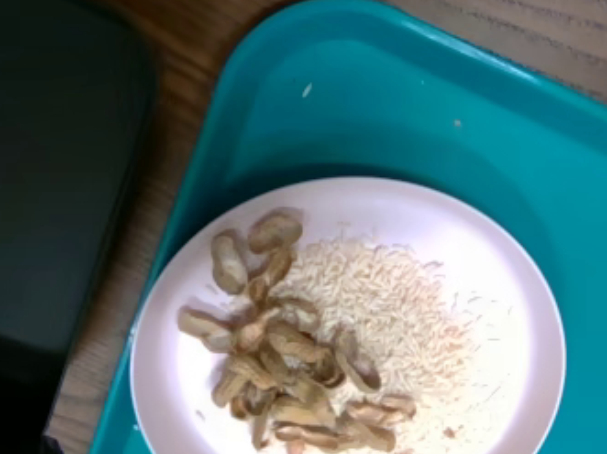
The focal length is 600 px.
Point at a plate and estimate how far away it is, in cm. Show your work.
Pixel: (386, 211)
Opposite edges: (131, 364), (563, 364)
Apparent size = 563 - 131 = 432 px
Physical size ≈ 18.5 cm
Distance from the camera = focal length * physical size / apparent size = 600 * 18.5 / 432 = 25.7 cm
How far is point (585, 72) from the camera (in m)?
0.23
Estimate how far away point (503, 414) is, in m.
0.28
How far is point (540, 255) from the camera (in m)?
0.26
